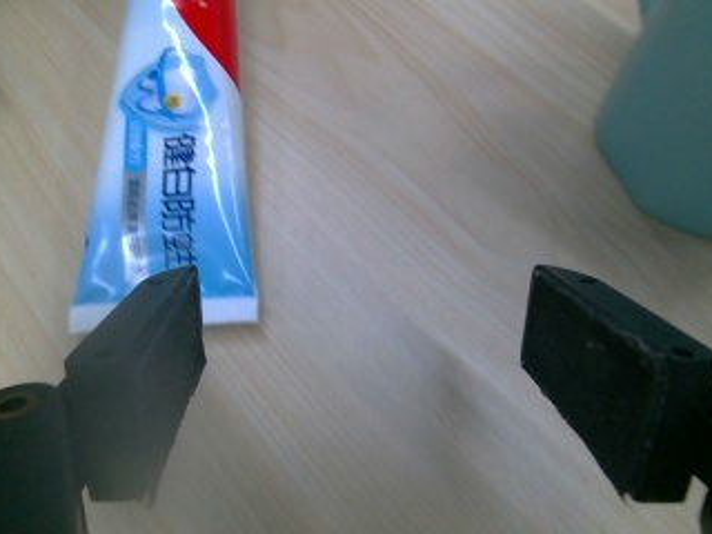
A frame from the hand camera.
Give the 3D distance separating point (388, 428) and point (437, 350). -> Estimated: 1.1 inches.
Give the 3D distance separating point (279, 167) and point (225, 337). -> Estimated: 2.5 inches.
Give the 3D distance separating point (245, 370) and point (664, 174). -> Estimated: 5.4 inches.
What's the depth of point (363, 394) in this frame? -> 5.6 inches or so.
Of point (245, 370) and point (279, 167), which lies nearer to the camera? -> Going with point (245, 370).
I'd like the distance from the camera to point (664, 174). -> Maybe 5.9 inches.
Point (225, 337) — depth? -> It's about 5.8 inches away.
